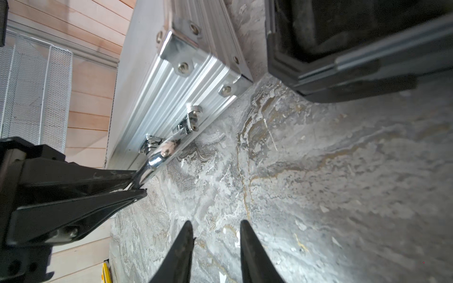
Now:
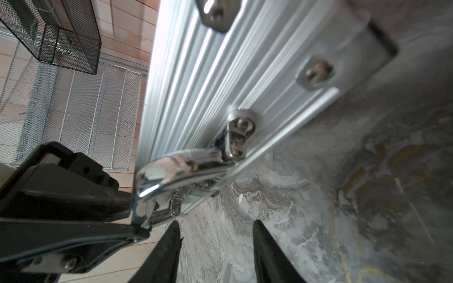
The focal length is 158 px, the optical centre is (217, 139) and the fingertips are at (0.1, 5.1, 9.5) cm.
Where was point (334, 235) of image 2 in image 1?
[238, 164]
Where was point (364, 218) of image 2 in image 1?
[251, 148]
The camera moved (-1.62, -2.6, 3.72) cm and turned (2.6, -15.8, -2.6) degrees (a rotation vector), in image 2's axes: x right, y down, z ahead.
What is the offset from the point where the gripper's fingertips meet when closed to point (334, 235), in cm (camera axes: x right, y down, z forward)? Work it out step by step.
Match in image 1: (238, 164)
Lens distortion: small
Without the rotation = (238, 164) rotated by (-2.6, 15.8, 2.6) degrees = (284, 176)
Disparity in y = 176 - 235 = -59 px
Pixels from centre = 176 - 139 = 37 px
Depth = (focal length × move down - pixels from centre × move ahead) / disparity = (158 × (-2.6) - 37 × 3.72) / (-59) = (-410.8 - 137.64) / (-59) = -548.44 / (-59) = 9.3 cm
Right of the camera ≈ 6.9 cm
Down from the camera ≈ 5.3 cm
From the fingertips = (right, down, depth) - fingertips = (6.9, 5.3, 9.3) - (0.1, 5.1, 9.5) = (6.8, 0.2, -0.2) cm
Would closing now pinch that exact spot? no
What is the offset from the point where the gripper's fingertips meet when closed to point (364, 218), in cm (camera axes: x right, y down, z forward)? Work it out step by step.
Match in image 1: (251, 148)
Lens distortion: small
Without the rotation = (251, 148) rotated by (-2.6, 15.8, 2.6) degrees = (300, 159)
Disparity in x = 300 - 364 = -64 px
Pixels from centre = 300 - 217 = 83 px
Depth = (focal length × move right - pixels from centre × move ahead) / disparity = (158 × (-1.62) - 83 × 3.72) / (-64) = (-255.96 - 308.76) / (-64) = -564.72 / (-64) = 8.8 cm
Right of the camera ≈ 8.3 cm
Down from the camera ≈ 4.1 cm
From the fingertips = (right, down, depth) - fingertips = (8.3, 4.1, 8.8) - (0.1, 5.1, 9.5) = (8.2, -1.0, -0.7) cm
Would closing now pinch that exact spot? no
